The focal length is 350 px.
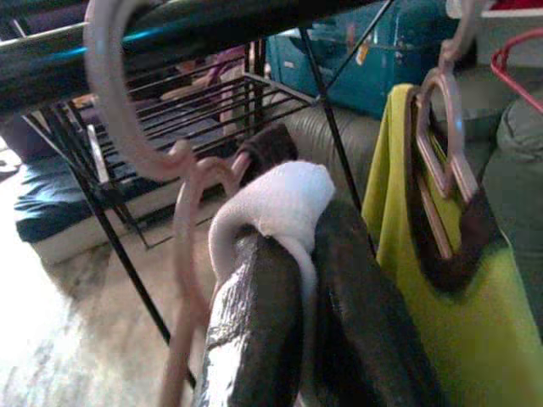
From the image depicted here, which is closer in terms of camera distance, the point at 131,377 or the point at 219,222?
the point at 219,222

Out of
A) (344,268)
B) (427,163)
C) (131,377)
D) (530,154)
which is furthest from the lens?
(131,377)

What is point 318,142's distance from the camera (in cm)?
88.1

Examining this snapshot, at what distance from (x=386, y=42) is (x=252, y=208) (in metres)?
0.763

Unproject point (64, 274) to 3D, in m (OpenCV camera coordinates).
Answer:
(-0.708, 0.229, 1.150)

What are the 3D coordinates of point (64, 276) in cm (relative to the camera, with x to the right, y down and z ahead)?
(-70.5, 23.5, 114.0)

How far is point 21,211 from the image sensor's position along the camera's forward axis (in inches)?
43.52

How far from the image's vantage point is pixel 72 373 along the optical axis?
0.872 metres

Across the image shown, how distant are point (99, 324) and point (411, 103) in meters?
1.027

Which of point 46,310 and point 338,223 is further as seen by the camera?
point 46,310

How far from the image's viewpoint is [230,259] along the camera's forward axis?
8.3 cm

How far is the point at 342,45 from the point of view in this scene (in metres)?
0.815

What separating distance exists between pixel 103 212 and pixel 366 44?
63.8cm

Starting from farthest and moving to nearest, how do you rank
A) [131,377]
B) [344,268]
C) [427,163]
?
1. [131,377]
2. [427,163]
3. [344,268]

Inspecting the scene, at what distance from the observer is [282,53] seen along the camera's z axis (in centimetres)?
100.4

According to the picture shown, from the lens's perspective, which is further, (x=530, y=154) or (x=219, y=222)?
(x=530, y=154)

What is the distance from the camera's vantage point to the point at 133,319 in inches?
38.14

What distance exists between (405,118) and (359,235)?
199 millimetres

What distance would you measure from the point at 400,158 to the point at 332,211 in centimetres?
18.9

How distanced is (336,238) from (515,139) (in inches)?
23.62

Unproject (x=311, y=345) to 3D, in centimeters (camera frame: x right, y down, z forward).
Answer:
(0.7, 2.7, 6.8)

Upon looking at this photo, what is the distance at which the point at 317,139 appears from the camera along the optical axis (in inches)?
34.63

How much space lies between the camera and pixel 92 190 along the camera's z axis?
582mm
